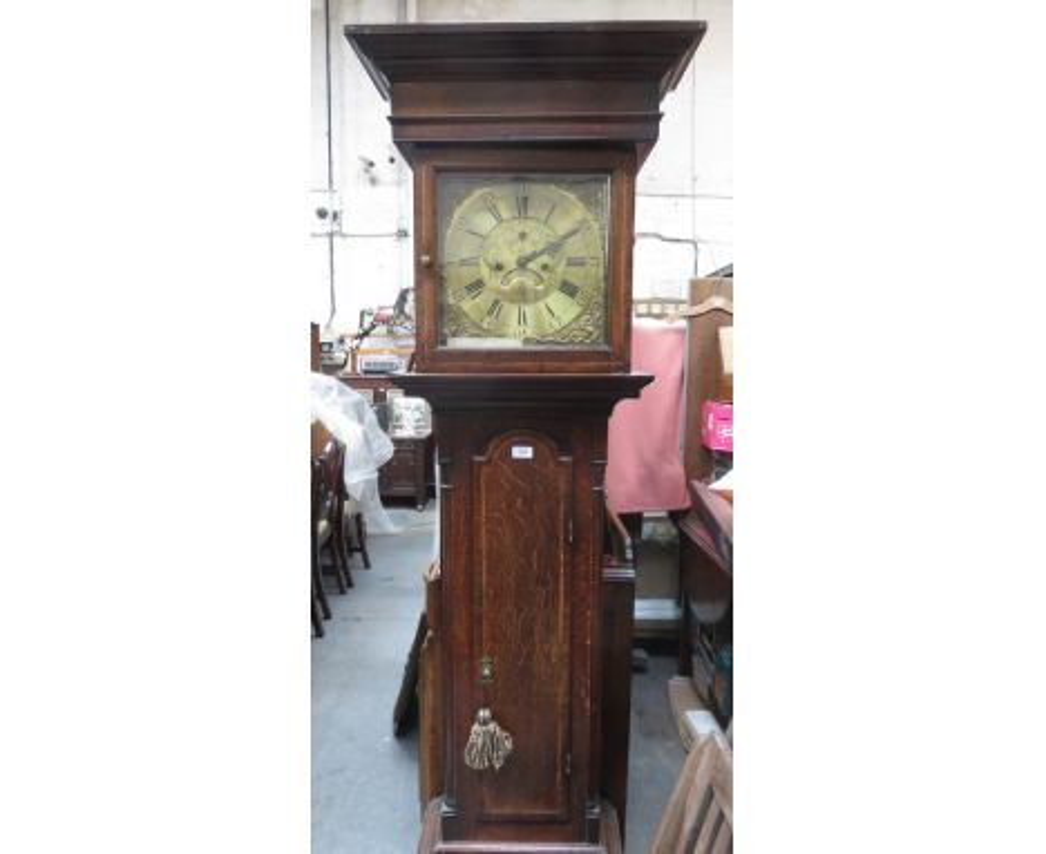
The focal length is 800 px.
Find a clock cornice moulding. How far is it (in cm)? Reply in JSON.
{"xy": [537, 70], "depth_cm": 140.2}
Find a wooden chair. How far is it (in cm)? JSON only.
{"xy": [327, 526], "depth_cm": 320.0}
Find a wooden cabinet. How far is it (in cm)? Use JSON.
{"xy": [405, 452], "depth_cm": 484.9}
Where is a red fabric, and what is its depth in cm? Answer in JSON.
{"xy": [651, 425], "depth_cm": 266.7}
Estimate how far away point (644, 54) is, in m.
1.381
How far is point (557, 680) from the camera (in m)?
1.578
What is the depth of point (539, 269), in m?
1.506
